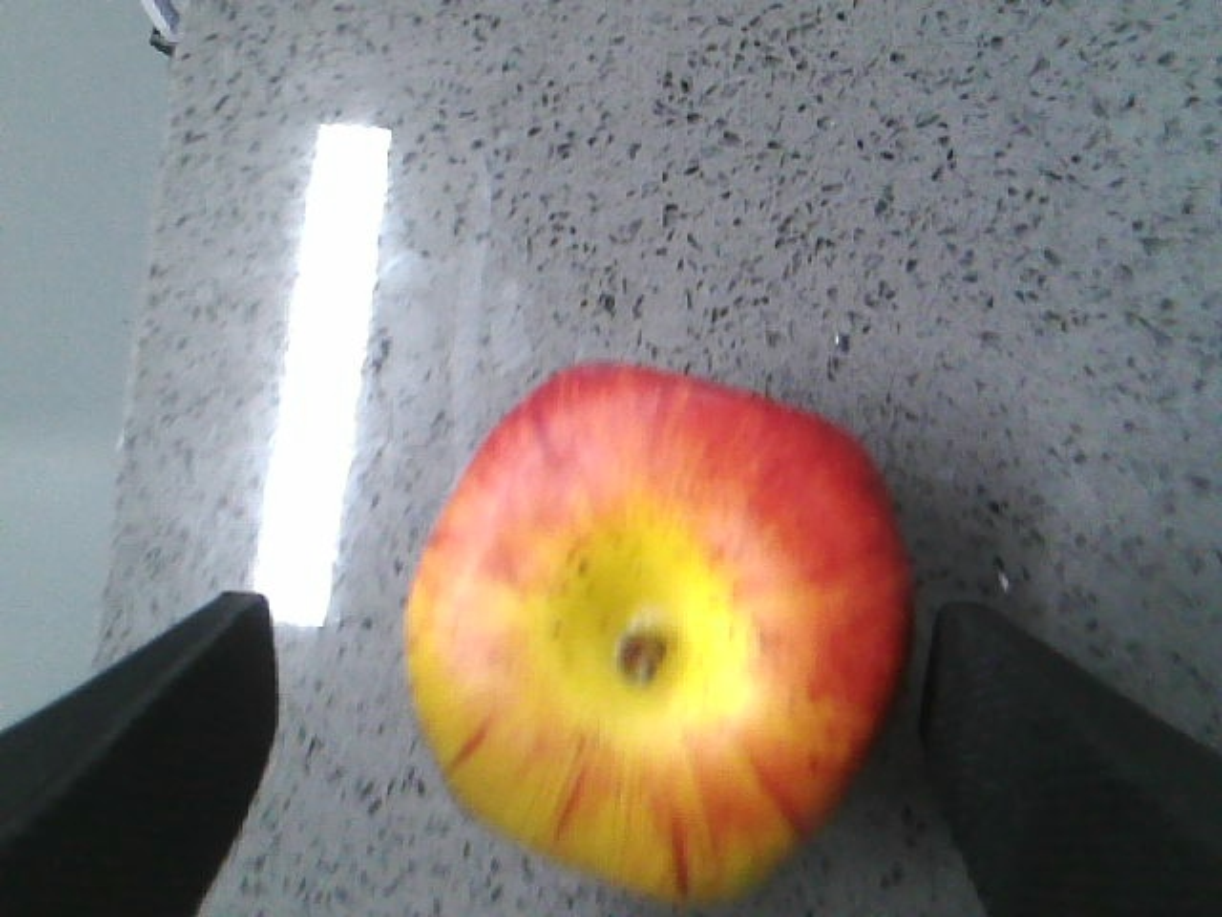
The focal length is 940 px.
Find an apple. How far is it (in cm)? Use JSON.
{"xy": [659, 602], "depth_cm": 11.5}
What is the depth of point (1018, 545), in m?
0.180
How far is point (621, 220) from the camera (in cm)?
19.5
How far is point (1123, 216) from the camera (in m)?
0.181
